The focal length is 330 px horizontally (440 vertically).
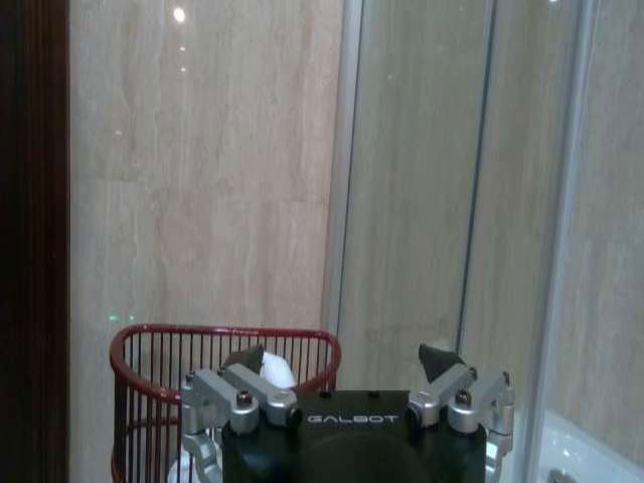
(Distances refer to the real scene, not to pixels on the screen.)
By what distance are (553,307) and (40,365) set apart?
81.1cm

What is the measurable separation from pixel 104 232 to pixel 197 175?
188 millimetres

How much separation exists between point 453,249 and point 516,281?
8.9 centimetres

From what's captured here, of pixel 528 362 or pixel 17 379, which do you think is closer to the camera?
pixel 528 362

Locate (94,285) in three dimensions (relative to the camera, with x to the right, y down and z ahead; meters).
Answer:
(-0.444, 0.057, 0.618)

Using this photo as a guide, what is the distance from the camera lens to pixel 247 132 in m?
0.69

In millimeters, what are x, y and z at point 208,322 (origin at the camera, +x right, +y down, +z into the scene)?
(-256, 124, 706)

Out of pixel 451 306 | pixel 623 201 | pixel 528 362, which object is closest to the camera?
pixel 528 362

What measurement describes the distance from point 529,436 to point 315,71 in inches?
25.08

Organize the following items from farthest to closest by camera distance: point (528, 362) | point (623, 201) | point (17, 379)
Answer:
point (623, 201) → point (17, 379) → point (528, 362)

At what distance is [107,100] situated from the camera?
595mm

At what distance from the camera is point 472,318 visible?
1.431 feet

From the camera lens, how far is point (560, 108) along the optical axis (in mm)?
371

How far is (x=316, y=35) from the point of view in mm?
730

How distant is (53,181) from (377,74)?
0.61m

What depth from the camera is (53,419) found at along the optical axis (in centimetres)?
60.5

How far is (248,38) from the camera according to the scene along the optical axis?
67.7cm

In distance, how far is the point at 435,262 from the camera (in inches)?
19.64

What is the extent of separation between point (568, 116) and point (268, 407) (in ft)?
1.33

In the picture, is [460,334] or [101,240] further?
[101,240]

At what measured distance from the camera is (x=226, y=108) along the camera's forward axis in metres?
0.67

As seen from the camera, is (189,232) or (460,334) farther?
(189,232)

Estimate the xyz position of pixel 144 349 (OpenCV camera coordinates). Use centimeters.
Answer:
(-36.0, 15.3, 63.9)
